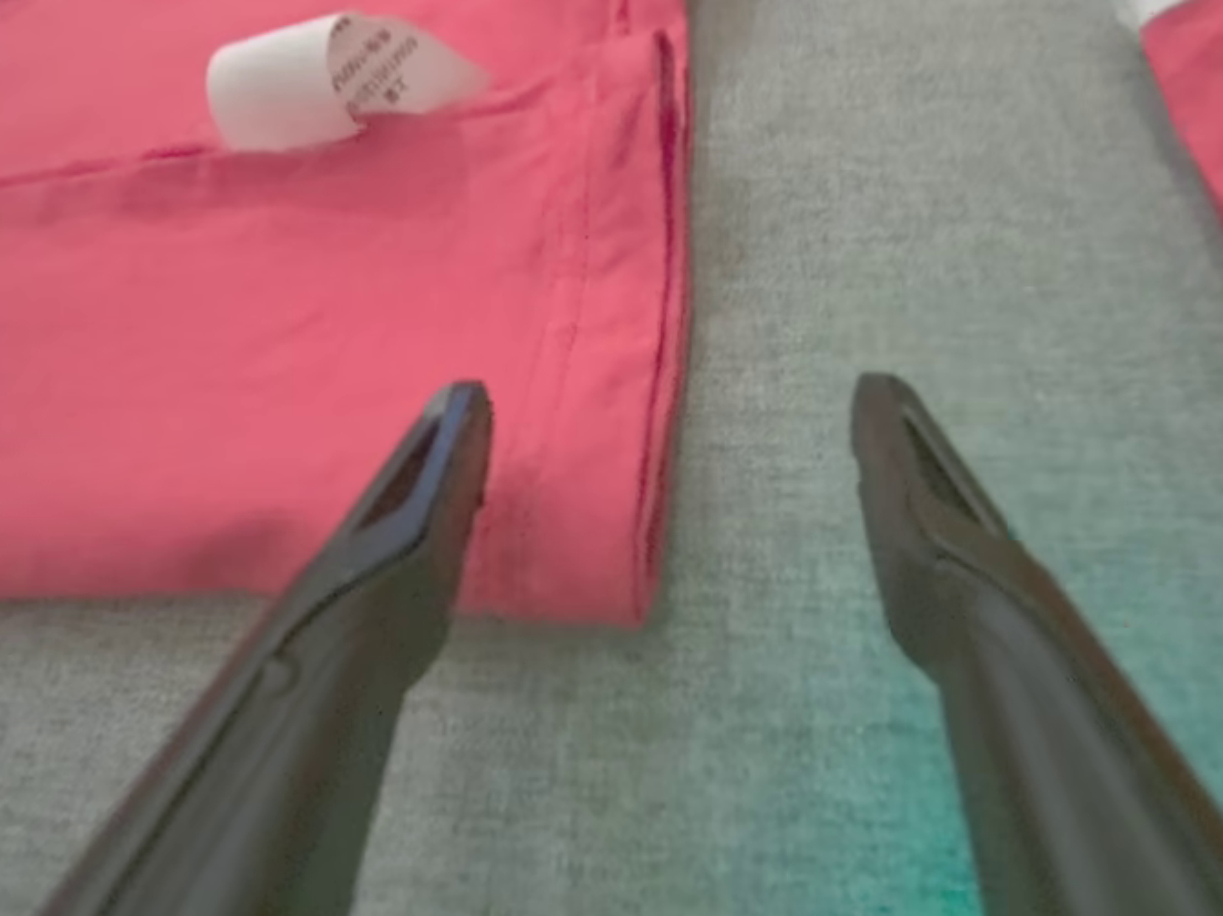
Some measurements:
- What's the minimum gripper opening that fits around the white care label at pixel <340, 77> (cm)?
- 2.0cm
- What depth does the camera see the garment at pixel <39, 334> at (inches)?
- 6.0in
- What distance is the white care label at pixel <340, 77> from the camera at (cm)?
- 15.2cm
